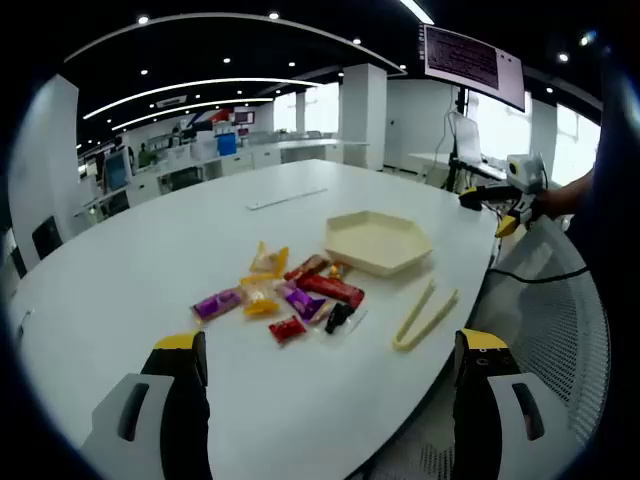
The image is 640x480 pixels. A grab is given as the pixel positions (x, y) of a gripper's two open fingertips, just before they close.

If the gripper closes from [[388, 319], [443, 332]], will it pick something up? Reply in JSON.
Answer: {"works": true}

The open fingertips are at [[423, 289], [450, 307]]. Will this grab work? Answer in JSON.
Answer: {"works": false, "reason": "misses"}

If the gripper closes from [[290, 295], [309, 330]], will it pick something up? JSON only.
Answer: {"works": false, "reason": "slips"}

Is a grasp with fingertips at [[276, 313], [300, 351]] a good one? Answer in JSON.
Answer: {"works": true}

